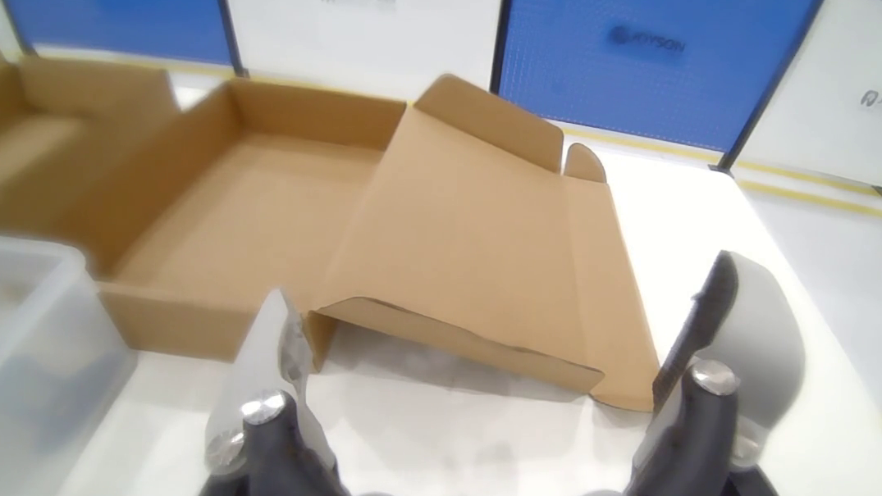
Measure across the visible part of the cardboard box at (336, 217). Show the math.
True size ≈ 48.5 cm
Edges: (94, 188), (625, 252)
Apparent size = √((625 - 94)² + (252 - 188)²) = 535 px
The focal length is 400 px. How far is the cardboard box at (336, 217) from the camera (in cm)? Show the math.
Distance from the camera = focal length · true size / apparent size = 400 · 48.5 / 535 = 36.3 cm
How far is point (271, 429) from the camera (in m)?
0.07
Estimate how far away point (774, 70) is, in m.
2.09
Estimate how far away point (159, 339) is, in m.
0.27
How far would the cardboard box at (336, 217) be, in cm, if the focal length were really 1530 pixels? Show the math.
Distance from the camera = focal length · true size / apparent size = 1530 · 48.5 / 535 = 138.7 cm
